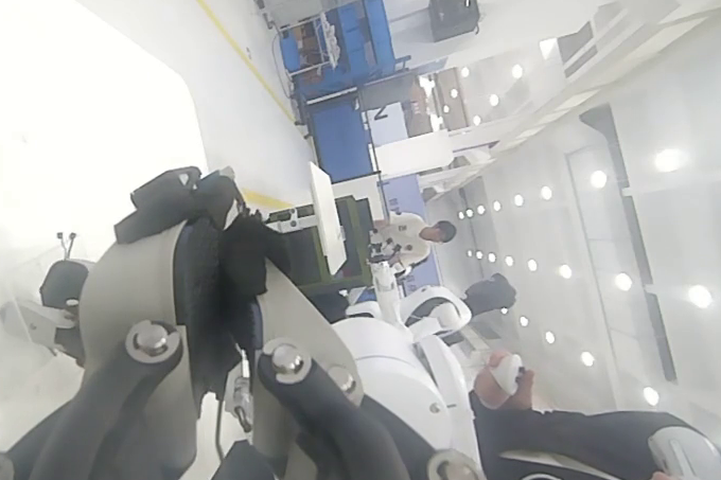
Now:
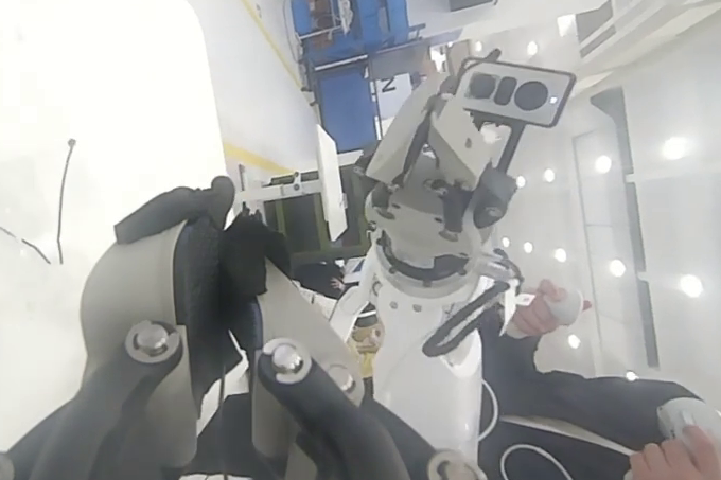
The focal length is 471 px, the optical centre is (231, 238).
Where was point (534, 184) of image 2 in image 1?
[532, 202]
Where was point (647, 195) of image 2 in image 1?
[645, 208]
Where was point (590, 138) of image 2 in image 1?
[583, 154]
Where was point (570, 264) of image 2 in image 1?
[576, 280]
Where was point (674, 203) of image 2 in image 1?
[674, 215]
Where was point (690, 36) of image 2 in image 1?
[671, 52]
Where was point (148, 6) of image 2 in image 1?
[138, 86]
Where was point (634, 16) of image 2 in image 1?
[614, 36]
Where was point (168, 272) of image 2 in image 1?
moved
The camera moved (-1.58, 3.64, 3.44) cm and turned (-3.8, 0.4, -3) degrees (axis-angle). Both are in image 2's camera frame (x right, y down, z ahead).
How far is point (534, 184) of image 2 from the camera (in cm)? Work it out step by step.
Same point in image 1: (532, 202)
Lens distortion: small
Corrected for the turn = (532, 202) rotated by (3.8, -0.4, 3) degrees = (532, 186)
Disparity in x = 532 - 534 = -2 px, too small to triangulate
Depth ≈ 647.5 cm
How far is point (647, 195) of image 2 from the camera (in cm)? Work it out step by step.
Same point in image 1: (645, 208)
Lens distortion: small
Corrected for the turn = (645, 208) rotated by (3.8, -0.4, 3) degrees = (643, 198)
Disparity in x = 643 - 647 = -4 px, too small to triangulate
Depth ≈ 530.3 cm
